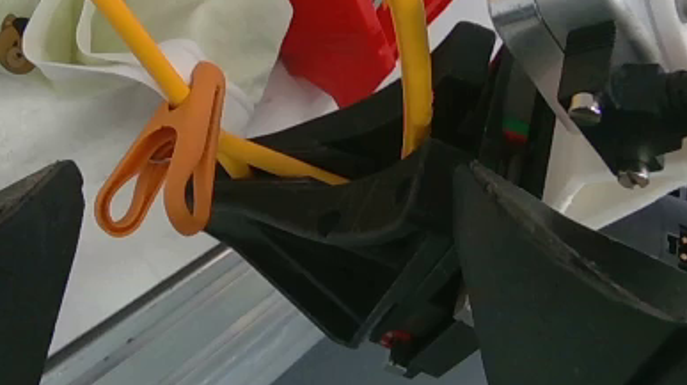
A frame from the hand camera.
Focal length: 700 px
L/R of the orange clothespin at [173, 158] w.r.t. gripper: left
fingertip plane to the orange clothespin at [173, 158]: 24 millimetres
